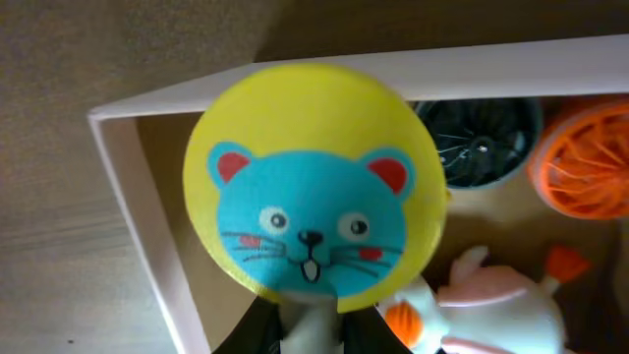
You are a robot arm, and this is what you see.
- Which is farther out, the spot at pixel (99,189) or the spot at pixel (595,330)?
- Between the spot at pixel (99,189) and the spot at pixel (595,330), the object deeper in the scene is the spot at pixel (99,189).
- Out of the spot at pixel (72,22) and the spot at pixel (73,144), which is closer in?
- In this photo, of the spot at pixel (72,22) and the spot at pixel (73,144), the one closer to the camera is the spot at pixel (72,22).
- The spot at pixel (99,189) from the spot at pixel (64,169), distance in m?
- Measured point to point, the spot at pixel (99,189) and the spot at pixel (64,169) are 0.028 metres apart.
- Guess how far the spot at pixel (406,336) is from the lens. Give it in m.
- From the lens, the spot at pixel (406,336) is about 0.155 metres away.
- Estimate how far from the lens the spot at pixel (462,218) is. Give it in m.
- The spot at pixel (462,218) sits 0.172 metres from the camera.
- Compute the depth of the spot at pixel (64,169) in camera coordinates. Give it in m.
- Relative to the camera, the spot at pixel (64,169) sits at a depth of 0.220 metres.
